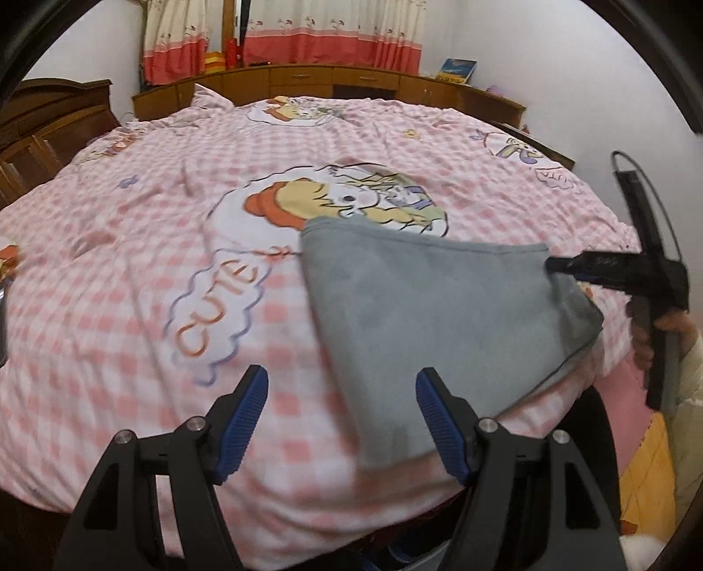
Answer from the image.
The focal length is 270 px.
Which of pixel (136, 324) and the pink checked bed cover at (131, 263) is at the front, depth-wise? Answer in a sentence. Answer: Checking pixel (136, 324) against the pink checked bed cover at (131, 263), the one with less depth is pixel (136, 324).
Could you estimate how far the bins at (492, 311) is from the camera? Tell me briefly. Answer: I can't see the bins here.
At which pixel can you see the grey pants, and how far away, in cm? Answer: (439, 316), 20.6 cm
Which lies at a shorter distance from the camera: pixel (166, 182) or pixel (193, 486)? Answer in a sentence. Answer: Of pixel (166, 182) and pixel (193, 486), the camera is closer to pixel (193, 486).
